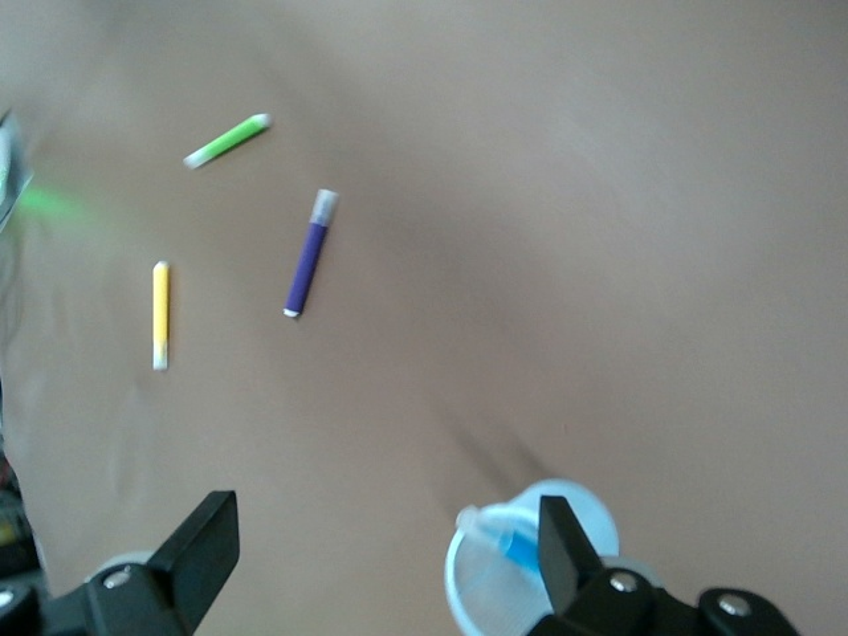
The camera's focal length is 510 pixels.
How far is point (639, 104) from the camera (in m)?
0.371
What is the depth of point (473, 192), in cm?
43.5
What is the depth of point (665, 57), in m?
0.365
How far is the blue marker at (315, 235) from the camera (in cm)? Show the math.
Real size ≈ 13.2 cm
Endpoints: (292, 317), (329, 191)
Size in pixels = √((329 - 292)² + (317 - 191)²) = 131 px
Depth = focal length · real size / size in pixels = 510 · 13.2 / 131 = 51.4 cm
